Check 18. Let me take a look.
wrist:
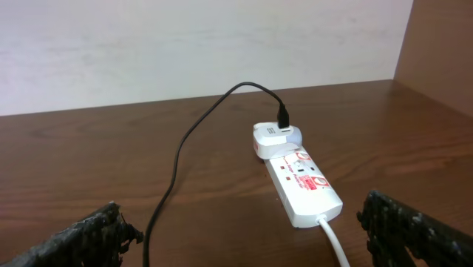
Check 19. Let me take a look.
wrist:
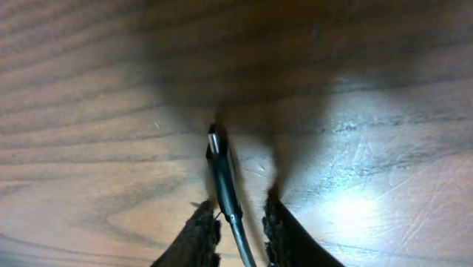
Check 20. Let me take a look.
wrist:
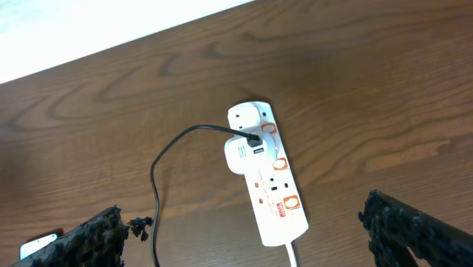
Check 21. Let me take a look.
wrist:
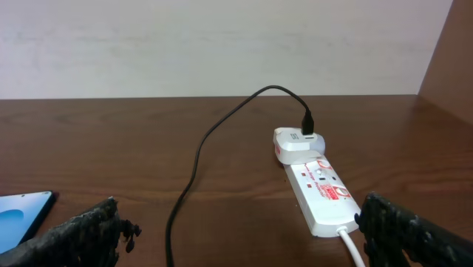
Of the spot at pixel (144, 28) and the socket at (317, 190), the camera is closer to the socket at (317, 190).
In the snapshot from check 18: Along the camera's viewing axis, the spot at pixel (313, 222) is 27.5 centimetres out.
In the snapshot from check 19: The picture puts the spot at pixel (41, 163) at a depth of 10.3 centimetres.
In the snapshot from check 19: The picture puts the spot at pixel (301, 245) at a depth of 6.3 centimetres.
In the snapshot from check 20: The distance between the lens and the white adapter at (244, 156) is 32.1 centimetres.
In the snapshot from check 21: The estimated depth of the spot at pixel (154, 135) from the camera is 46.2 centimetres.
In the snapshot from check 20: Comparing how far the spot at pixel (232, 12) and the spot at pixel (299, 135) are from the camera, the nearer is the spot at pixel (299, 135).
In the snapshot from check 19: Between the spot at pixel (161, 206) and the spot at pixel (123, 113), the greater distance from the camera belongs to the spot at pixel (161, 206).
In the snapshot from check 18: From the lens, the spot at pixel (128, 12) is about 50.2 centimetres away.
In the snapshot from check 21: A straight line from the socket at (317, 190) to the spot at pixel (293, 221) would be 4.9 centimetres long.
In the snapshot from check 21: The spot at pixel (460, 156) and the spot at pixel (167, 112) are 57.1 centimetres apart.
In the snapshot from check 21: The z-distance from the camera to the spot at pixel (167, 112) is 54.5 centimetres.
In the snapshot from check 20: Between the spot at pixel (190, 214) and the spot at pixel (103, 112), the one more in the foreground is the spot at pixel (190, 214).
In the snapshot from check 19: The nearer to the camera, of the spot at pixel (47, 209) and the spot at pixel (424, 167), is the spot at pixel (424, 167).
